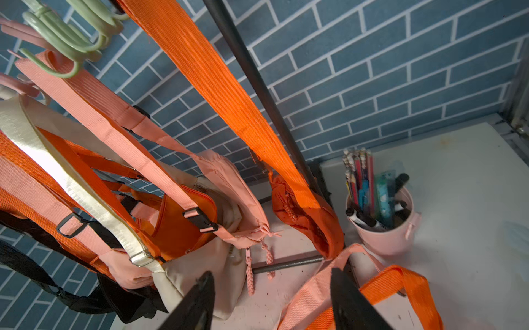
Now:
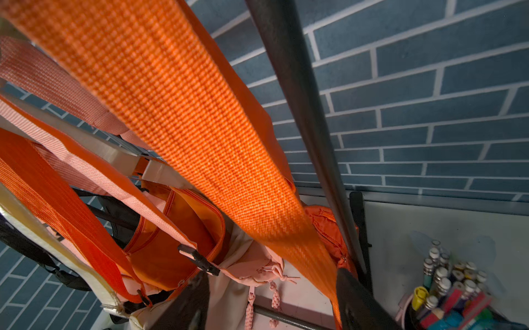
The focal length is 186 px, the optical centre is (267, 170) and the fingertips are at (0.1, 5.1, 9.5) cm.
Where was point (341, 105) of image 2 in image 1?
[282, 93]
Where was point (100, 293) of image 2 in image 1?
[129, 244]
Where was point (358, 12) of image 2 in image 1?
[274, 32]
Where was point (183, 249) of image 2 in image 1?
[186, 213]
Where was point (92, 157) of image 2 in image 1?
[121, 134]
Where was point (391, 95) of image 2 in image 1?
[309, 79]
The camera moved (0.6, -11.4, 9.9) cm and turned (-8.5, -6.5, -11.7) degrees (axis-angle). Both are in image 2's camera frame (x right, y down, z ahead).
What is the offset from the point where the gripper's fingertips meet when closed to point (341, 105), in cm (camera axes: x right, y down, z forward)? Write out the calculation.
Match in image 1: (282, 93)
Lens distortion: small, but non-square pixels can throw off triangulation
Estimated depth ≈ 28.7 cm
Right of the camera ≈ 11.4 cm
Down from the camera ≈ -9.5 cm
From the fingertips = (right, down, depth) − fingertips = (11.4, -9.5, 28.7) − (0.1, 5.1, 9.5) = (11.3, -14.6, 19.2) cm
Between the fingers? no
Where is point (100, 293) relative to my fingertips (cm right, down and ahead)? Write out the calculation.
Match in image 1: (129, 244)
Lens distortion: small
Without the rotation = (129, 244) rotated by (8.5, 6.5, 11.7) degrees = (155, 186)
Shift in y = 186 − 293 = -107 px
Pixels from centre = 186 − 170 = 16 px
Depth = (focal length × move down − pixels from centre × move ahead) ÷ shift = (186 × (-11.4) − 16 × 9.9) ÷ (-107) = (-2120.4 − 158.4) ÷ (-107) = -2278.8 ÷ (-107) = 21.3 cm
Right of the camera ≈ -19.3 cm
Down from the camera ≈ 13.2 cm
From the fingertips = (right, down, depth) − fingertips = (-19.3, 13.2, 21.3) − (0.1, 5.1, 9.5) = (-19.4, 8.1, 11.8) cm
Between the fingers? no
